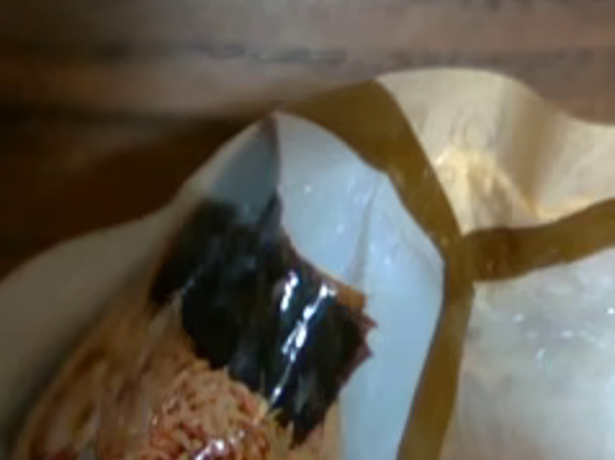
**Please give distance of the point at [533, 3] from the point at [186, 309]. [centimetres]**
5.5 cm

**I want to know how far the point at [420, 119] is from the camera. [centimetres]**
9.0 cm

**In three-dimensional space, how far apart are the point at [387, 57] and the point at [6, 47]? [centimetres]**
3.9 cm

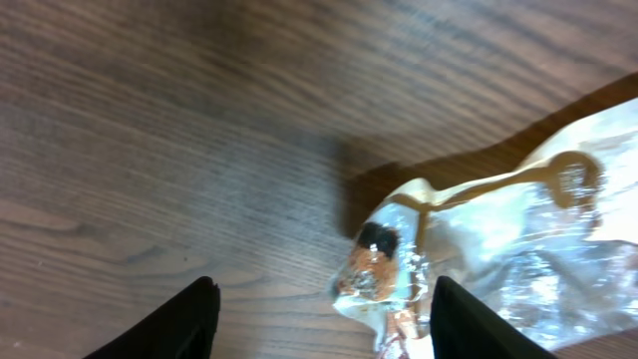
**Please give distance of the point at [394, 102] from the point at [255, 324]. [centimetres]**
15.8 cm

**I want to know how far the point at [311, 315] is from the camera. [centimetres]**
19.8 cm

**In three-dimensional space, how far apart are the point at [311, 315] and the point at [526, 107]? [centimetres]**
15.9 cm

